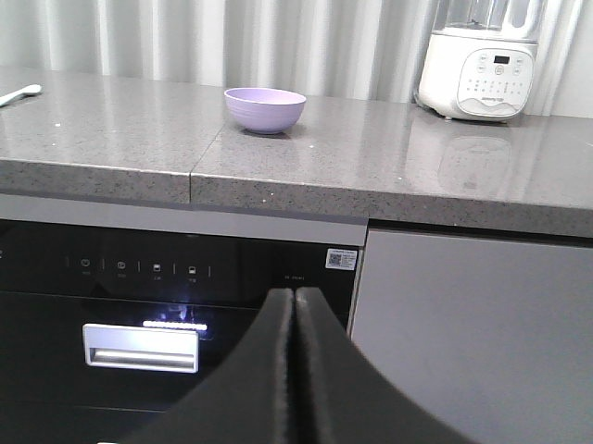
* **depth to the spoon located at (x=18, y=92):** 0.827 m
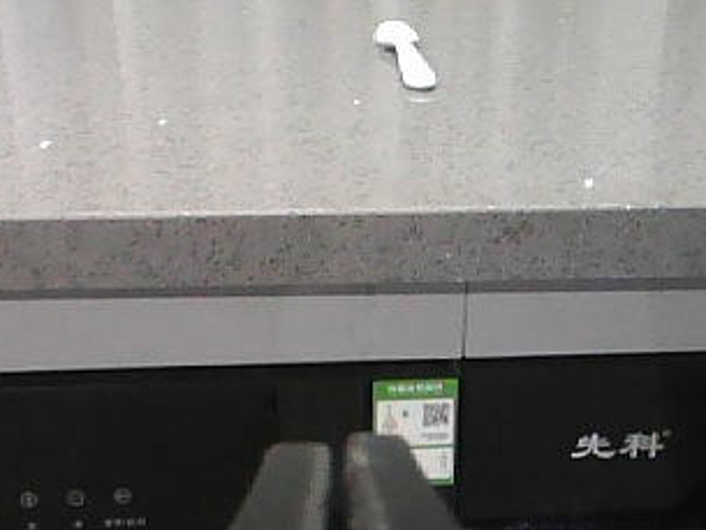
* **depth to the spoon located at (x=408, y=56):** 0.811 m
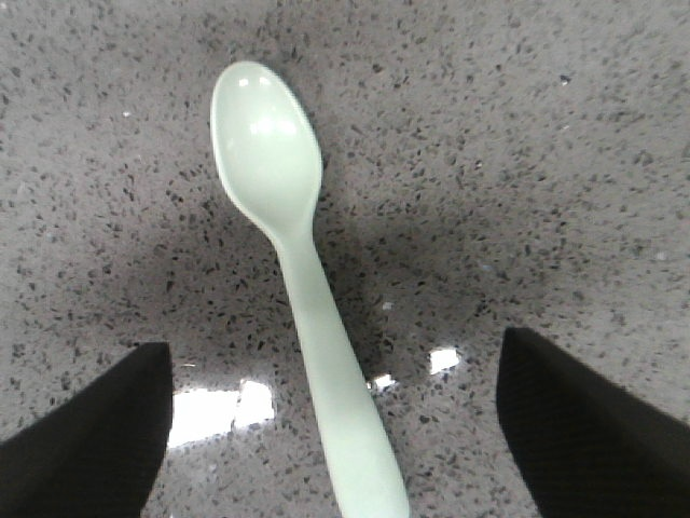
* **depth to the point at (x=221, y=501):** 0.183 m
